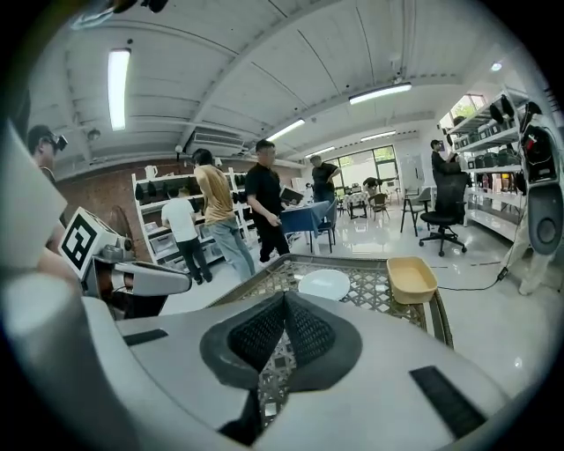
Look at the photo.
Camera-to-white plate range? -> About 0.40 metres.
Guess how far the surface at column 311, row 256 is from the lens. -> About 0.62 metres from the camera.
